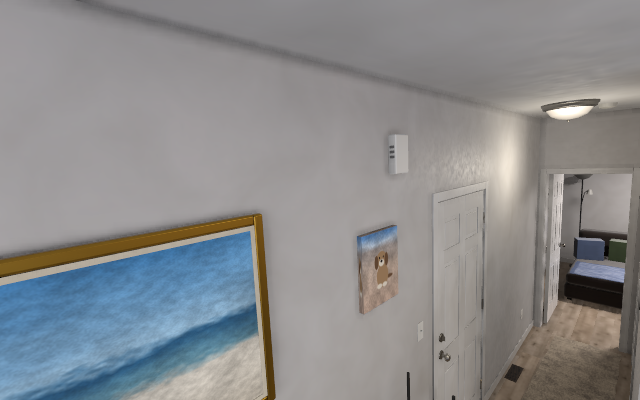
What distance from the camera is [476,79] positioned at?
1613mm

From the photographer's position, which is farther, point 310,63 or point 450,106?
point 450,106

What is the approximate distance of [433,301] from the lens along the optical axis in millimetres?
1999

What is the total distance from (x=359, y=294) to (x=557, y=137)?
3717mm

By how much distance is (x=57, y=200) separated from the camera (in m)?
0.685

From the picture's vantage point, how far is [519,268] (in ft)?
11.529

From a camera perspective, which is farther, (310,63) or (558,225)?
(558,225)

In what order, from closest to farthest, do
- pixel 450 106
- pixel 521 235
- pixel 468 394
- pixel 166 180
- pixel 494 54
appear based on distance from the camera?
pixel 166 180 → pixel 494 54 → pixel 450 106 → pixel 468 394 → pixel 521 235

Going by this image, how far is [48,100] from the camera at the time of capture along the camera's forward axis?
66.5cm

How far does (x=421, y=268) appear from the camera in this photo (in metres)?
1.883

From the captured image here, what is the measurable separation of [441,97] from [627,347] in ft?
12.867

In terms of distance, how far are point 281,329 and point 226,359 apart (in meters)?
0.233

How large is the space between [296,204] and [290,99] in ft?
1.272

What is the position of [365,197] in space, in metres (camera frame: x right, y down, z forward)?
(0.217, -0.012, 1.456)

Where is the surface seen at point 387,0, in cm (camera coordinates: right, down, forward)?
(16.7, -49.3, 75.6)

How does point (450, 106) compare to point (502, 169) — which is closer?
point (450, 106)

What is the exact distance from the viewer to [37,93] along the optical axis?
65.2 centimetres

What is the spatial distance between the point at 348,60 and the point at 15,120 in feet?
3.308

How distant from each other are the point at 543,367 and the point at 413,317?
8.604 feet

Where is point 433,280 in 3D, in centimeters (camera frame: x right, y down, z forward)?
(73.5, 52.2, 198.1)

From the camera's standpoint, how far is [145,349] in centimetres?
80.9

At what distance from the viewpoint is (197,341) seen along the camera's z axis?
35.64 inches

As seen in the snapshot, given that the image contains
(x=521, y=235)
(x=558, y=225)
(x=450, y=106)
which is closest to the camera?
(x=450, y=106)
